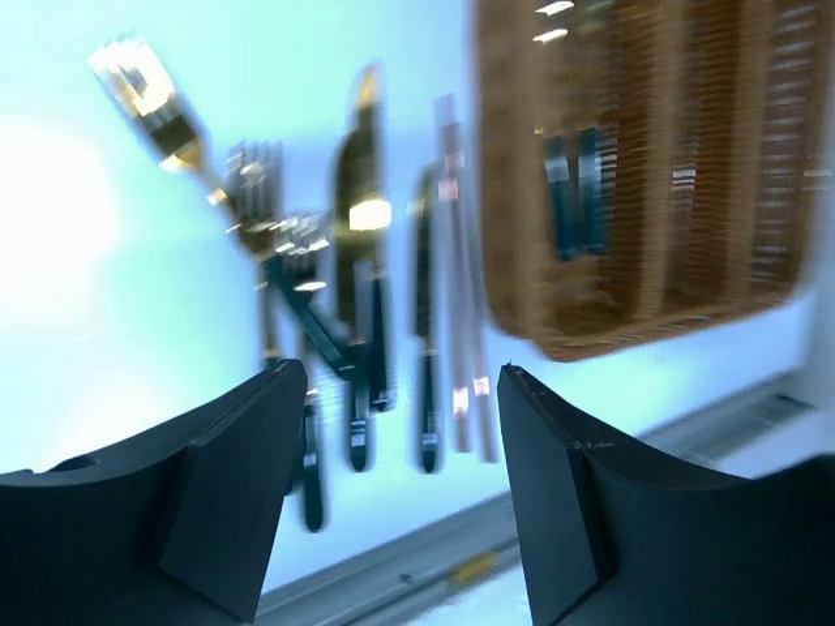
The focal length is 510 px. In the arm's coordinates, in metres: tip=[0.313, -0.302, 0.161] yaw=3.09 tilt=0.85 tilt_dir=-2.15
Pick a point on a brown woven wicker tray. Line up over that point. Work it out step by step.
Brown woven wicker tray: pixel (699, 91)
Where the gripper would land: (272, 307)
Offset right in the picture ≈ 0.302 m
Offset up in the picture ≈ 0.140 m
Picture right, in the arm's axes = (cos(yaw), sin(yaw)) = (cos(3.09), sin(3.09)) = (-0.999, 0.052)
Picture up, in the arm's axes = (-sin(yaw), cos(yaw)) = (-0.052, -0.999)
Move = offset right × picture right + offset up × picture up = 0.302 × (-0.999, 0.052) + 0.140 × (-0.052, -0.999) = (-0.309, -0.124) m
Target = tip + move = (0.313, -0.302) + (-0.309, -0.124) = (0.004, -0.426) m
Length of the move = √((-0.309)² + (-0.124)²) = 0.333 m
Lined up already (within 0.02 m)? 0.333 ≥ 0.02, so no
